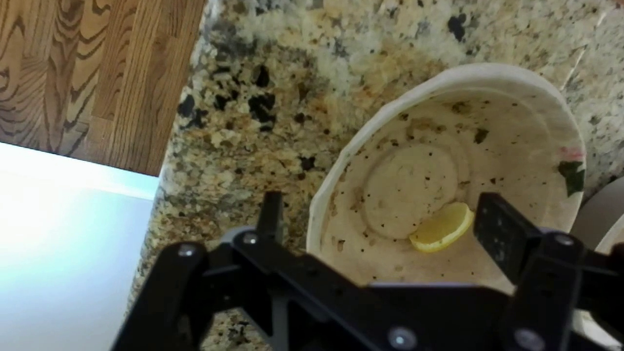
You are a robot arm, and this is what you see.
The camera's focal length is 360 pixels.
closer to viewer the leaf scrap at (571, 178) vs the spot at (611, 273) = spot at (611, 273)
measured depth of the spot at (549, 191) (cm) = 26.2
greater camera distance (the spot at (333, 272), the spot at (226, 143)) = spot at (226, 143)
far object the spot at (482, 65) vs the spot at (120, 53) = spot at (120, 53)
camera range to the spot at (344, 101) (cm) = 24.0
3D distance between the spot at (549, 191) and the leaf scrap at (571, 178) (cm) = 1.8
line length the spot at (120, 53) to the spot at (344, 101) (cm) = 108.1
